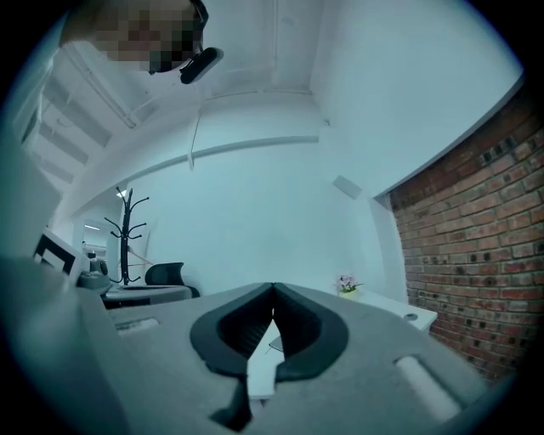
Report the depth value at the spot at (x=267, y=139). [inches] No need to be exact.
Estimated at 46 inches.
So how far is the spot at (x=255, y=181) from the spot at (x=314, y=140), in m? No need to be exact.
About 0.79 meters, straight-line.
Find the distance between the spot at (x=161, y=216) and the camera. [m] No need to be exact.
Approximately 1.01 meters.
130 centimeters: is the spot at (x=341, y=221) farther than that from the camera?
no
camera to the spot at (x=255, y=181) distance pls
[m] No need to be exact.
Estimated at 1.09 meters.
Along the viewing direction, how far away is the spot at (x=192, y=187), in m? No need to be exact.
I'd estimate 1.08 meters.
